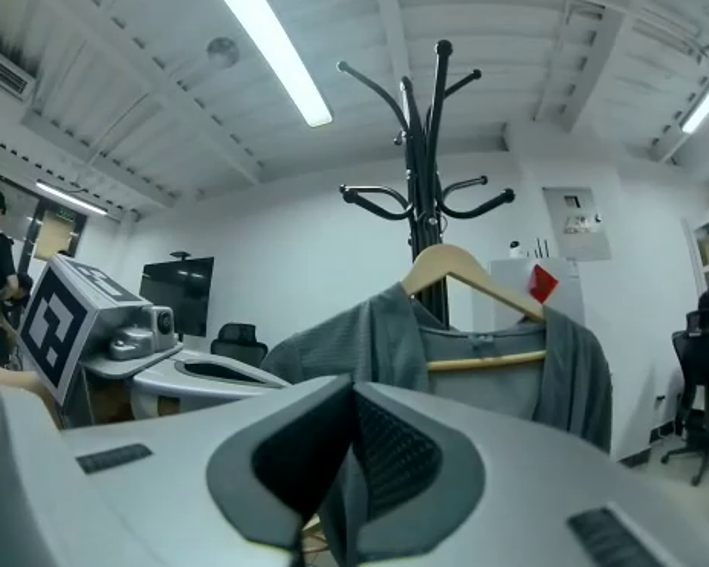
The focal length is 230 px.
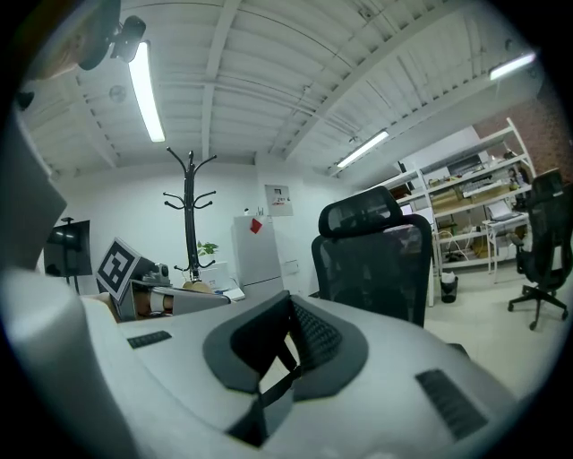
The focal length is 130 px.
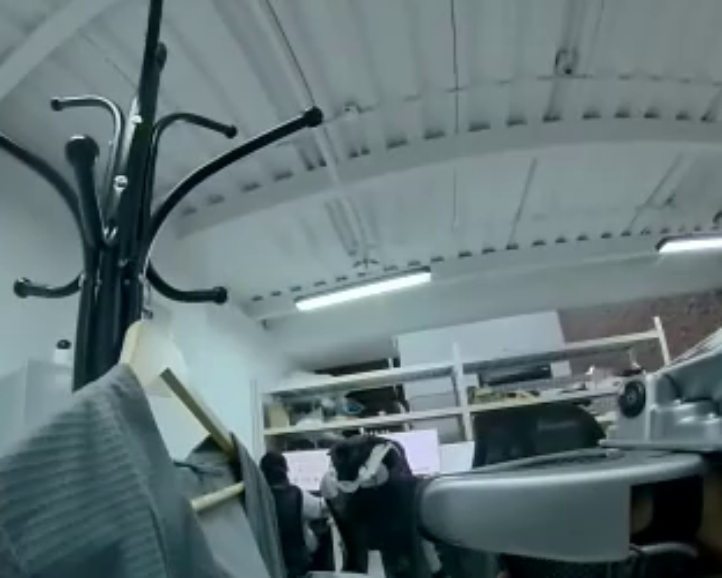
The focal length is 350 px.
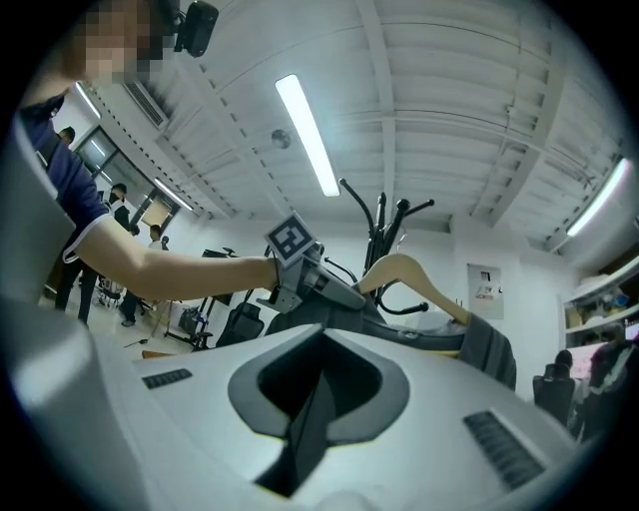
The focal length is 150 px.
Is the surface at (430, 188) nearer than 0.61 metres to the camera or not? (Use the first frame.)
Yep
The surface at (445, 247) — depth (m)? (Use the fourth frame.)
Approx. 1.60 metres
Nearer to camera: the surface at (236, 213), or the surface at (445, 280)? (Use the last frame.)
The surface at (445, 280)
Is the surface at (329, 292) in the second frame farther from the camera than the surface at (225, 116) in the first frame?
Nope
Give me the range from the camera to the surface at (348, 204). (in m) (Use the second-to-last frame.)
Approx. 2.56 metres
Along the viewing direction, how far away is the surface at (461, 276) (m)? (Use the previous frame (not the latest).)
Approx. 3.42 metres
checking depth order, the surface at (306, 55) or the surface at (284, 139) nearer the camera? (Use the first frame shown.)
The surface at (306, 55)
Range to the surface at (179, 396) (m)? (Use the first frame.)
Approx. 0.10 metres
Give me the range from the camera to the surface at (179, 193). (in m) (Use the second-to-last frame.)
Approx. 0.31 metres
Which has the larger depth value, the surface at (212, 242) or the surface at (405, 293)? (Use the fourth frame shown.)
The surface at (212, 242)
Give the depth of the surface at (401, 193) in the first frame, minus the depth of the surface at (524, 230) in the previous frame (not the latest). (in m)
-1.27 metres
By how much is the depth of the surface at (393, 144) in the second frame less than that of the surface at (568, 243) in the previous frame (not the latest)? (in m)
1.18 metres
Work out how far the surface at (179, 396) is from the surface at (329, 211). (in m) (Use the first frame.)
Approx. 2.06 metres
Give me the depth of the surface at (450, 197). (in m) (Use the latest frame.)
Approx. 1.42 metres
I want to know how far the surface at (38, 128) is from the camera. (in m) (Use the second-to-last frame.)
Approx. 1.39 metres
